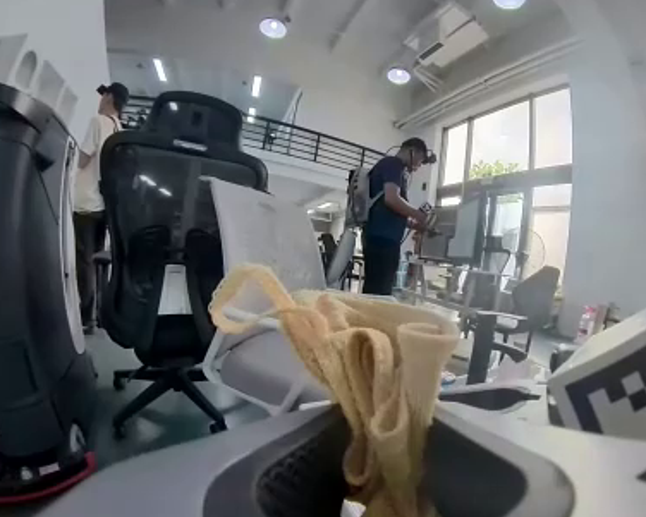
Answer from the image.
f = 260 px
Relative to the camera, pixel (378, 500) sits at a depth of 0.07 m.
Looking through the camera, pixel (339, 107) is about 5.80 m away.
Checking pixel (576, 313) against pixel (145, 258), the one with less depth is pixel (145, 258).
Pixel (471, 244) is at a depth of 1.36 m.
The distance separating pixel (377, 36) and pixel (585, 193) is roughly 5.07 m.
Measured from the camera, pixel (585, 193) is 2.57 m away.
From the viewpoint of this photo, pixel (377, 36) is 4.62 m away.
